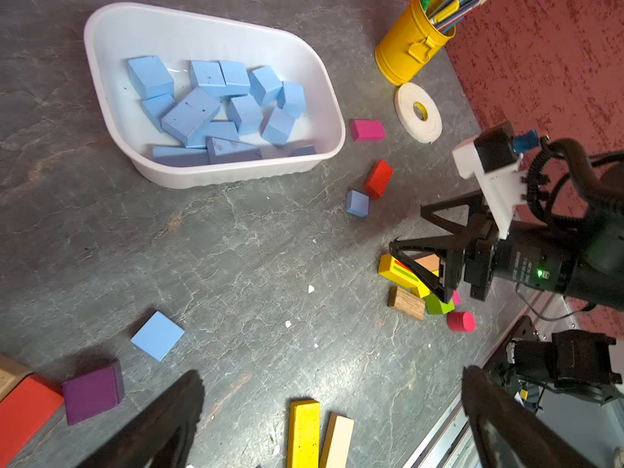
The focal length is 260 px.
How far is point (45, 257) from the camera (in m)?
0.221
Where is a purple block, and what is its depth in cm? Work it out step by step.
Position in the image: (91, 391)
Opposite edges: (85, 374), (101, 412)
Apparent span = √((101 - 85)² + (412 - 374)²) = 41 px
Actual span ≈ 2.9 cm
Distance from the camera = focal length × actual span / apparent span = 260 × 2.9 / 41 = 18.4 cm
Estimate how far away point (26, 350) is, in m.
0.203
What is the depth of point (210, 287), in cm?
27.7
